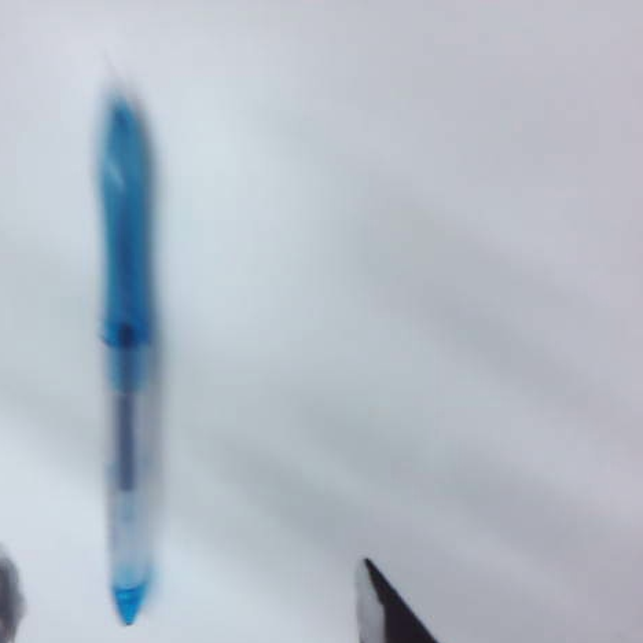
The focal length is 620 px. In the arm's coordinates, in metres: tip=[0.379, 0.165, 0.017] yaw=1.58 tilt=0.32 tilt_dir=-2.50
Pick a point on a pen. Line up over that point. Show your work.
Pen: pixel (124, 158)
Where the gripper would land: (262, 402)
Gap right in the image ≈ -0.031 m
Gap up in the image ≈ 0.058 m
Image right, in the arm's axes = (cos(yaw), sin(yaw)) = (cos(1.58), sin(1.58)) = (-0.009, 1.000)
Image up, in the arm's axes = (-sin(yaw), cos(yaw)) = (-1.000, -0.009)
Move = gap right × image right + gap up × image up = -0.031 × (-0.009, 1.000) + 0.058 × (-1.000, -0.009) = (-0.058, -0.032) m
Goal = tip + move = (0.379, 0.165) + (-0.058, -0.032) = (0.321, 0.133) m
Distance to move = √((-0.058)² + (-0.032)²) = 0.066 m
Lined up before moving (within 0.02 m)? 0.066 ≥ 0.02, so no
